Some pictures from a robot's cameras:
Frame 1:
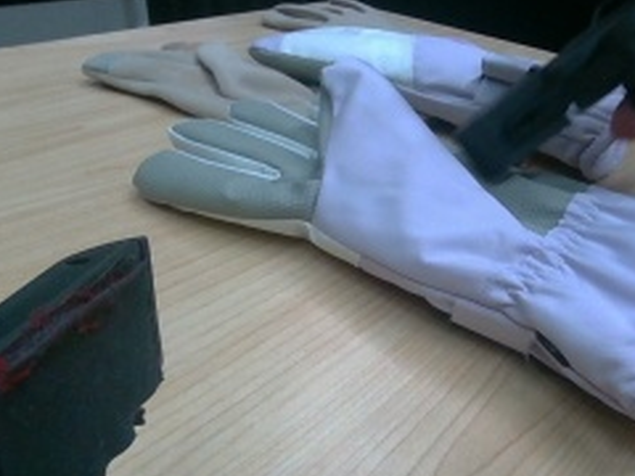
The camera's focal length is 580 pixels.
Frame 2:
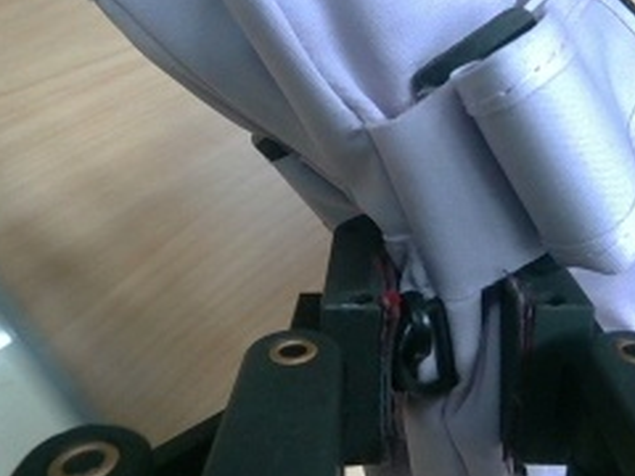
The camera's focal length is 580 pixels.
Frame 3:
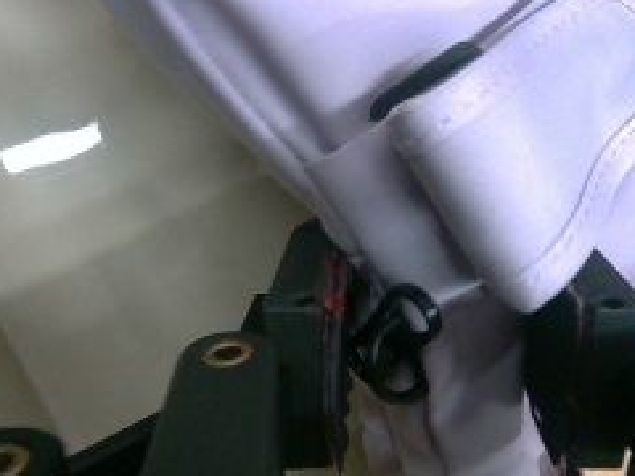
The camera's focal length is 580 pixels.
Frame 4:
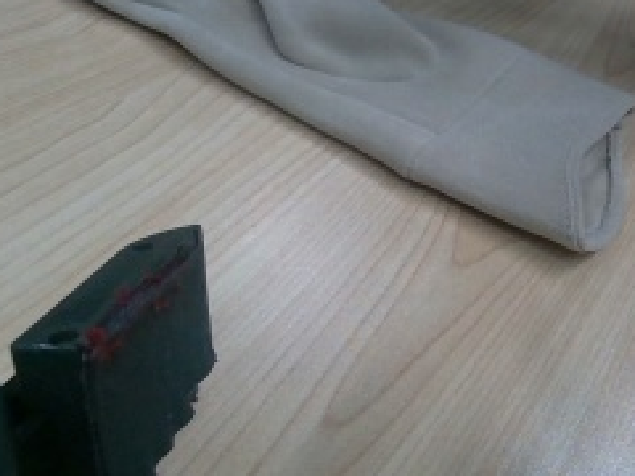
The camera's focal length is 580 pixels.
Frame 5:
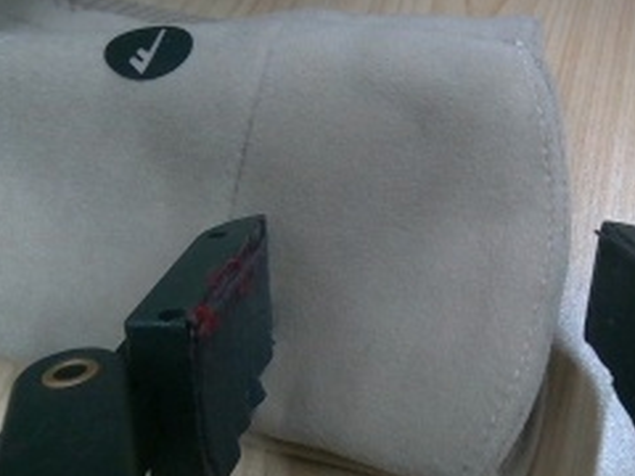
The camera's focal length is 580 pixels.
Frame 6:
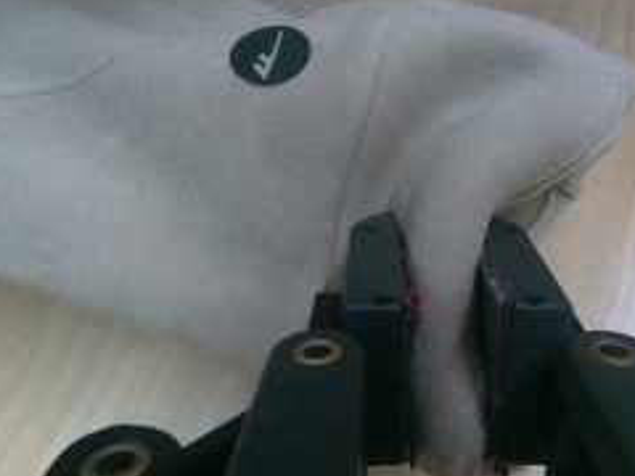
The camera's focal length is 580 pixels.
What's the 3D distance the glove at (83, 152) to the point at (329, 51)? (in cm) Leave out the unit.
5.8
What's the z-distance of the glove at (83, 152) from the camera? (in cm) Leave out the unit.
12.9
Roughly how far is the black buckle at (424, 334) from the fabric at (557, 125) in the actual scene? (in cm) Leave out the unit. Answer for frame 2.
3.6
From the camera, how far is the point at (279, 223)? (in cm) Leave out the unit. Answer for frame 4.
17.1
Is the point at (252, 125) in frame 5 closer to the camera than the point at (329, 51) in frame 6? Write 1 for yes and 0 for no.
1
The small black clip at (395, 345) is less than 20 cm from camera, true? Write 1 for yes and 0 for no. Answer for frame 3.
1
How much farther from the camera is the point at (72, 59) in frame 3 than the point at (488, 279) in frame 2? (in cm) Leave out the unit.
6.9
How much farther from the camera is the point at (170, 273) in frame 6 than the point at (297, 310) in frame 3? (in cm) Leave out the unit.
4.0
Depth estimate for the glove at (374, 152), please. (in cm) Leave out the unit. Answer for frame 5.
10.5
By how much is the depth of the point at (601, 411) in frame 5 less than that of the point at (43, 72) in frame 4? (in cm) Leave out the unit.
11.9
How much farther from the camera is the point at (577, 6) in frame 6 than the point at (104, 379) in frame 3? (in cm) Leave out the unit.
3.3
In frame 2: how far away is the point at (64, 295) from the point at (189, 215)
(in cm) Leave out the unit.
5.7
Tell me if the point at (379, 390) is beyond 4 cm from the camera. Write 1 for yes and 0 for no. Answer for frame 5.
1
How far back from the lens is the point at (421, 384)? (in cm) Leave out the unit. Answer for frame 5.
9.8
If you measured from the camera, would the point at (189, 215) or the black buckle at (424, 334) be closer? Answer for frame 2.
black buckle at (424, 334)
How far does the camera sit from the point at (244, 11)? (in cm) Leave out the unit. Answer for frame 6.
15.4
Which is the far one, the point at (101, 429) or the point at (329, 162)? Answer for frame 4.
point at (329, 162)
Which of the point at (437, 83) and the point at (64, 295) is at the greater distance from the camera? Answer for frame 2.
point at (64, 295)
